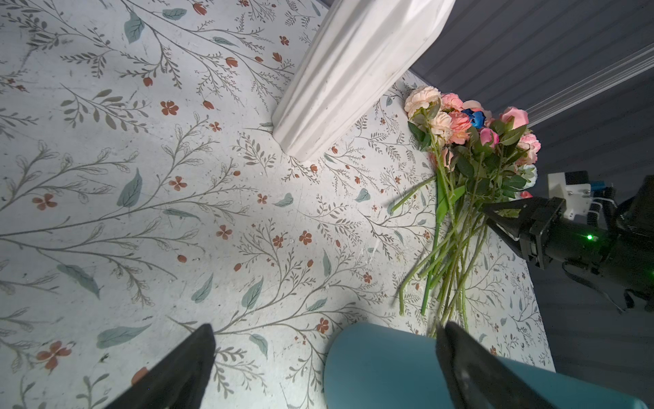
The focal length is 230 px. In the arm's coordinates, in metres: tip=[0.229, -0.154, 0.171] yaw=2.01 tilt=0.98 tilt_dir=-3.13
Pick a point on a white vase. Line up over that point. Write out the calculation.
White vase: at (373, 36)
Going straight down, the gripper lands at: (237, 320)
Gap right in the image ≈ 0.034 m
Gap up in the image ≈ 0.182 m
Image right, in the arm's axes = (cos(yaw), sin(yaw)) = (cos(2.01), sin(2.01)) = (-0.425, 0.905)
Image up, in the arm's axes = (-sin(yaw), cos(yaw)) = (-0.905, -0.425)
Move = gap right × image right + gap up × image up = 0.034 × (-0.425, 0.905) + 0.182 × (-0.905, -0.425) = (-0.179, -0.047) m
Target = tip + move = (0.229, -0.154) + (-0.179, -0.047) = (0.050, -0.201) m
Length of the move = √((-0.179)² + (-0.047)²) = 0.185 m
Lined up already (within 0.02 m)? 0.185 ≥ 0.02, so no
